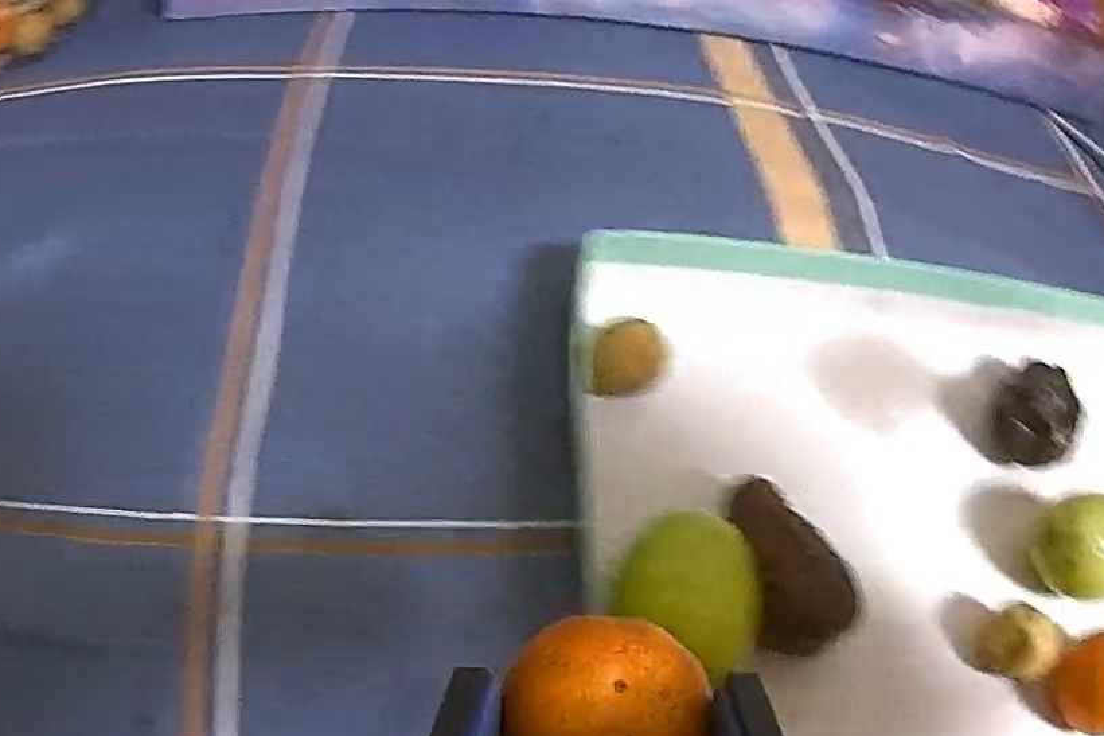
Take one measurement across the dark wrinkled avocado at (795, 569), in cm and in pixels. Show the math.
Real size ≈ 4.9 cm
Edges: (776, 488), (816, 652)
Size in pixels = √((816 - 776)² + (652 - 488)²) = 169 px
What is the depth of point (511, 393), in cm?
26.4
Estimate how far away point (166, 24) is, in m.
0.35
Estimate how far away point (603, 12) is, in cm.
39.2
